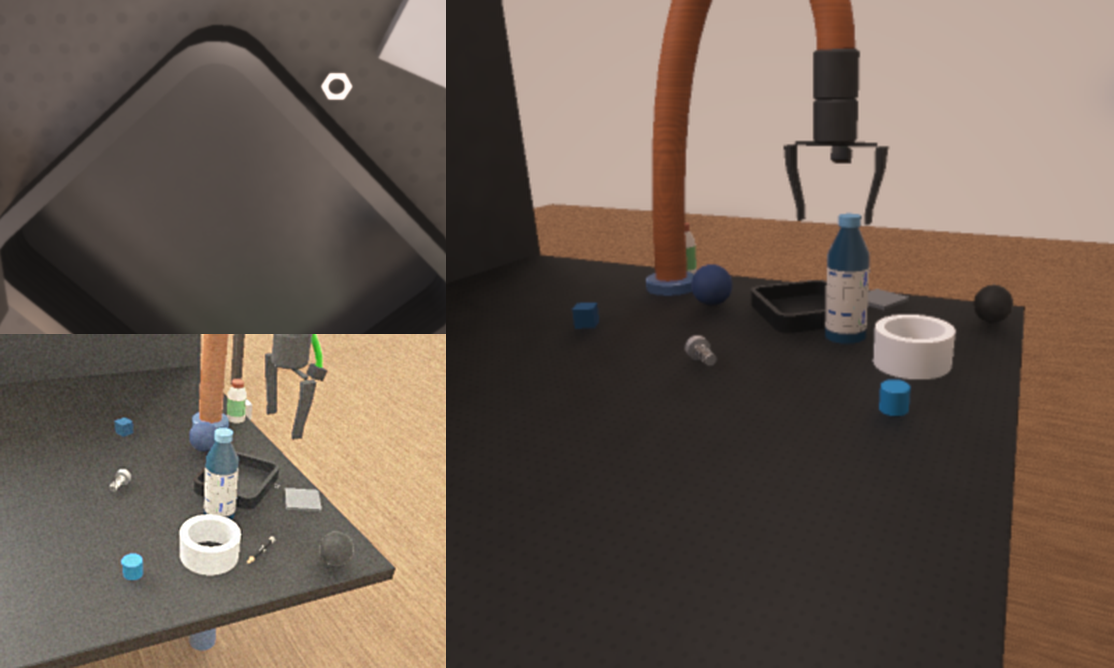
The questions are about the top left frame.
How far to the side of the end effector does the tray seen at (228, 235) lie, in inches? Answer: That's 0.9 inches to the left.
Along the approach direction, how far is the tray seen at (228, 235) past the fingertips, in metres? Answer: Estimated 0.125 metres.
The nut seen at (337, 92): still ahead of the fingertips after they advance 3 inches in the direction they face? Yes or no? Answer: Yes.
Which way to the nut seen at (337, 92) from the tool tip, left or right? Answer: Right, as far as I can tell.
